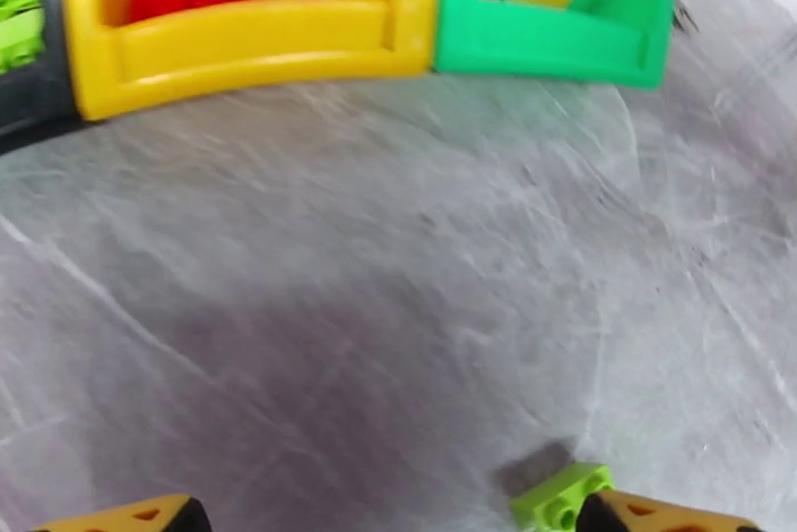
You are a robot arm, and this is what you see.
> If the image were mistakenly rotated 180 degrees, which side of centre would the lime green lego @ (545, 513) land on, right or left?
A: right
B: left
B
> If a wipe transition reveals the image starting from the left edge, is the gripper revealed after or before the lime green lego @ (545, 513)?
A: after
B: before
B
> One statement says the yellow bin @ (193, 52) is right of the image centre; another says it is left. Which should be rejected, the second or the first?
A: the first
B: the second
A
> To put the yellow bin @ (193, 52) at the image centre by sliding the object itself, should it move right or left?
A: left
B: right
B
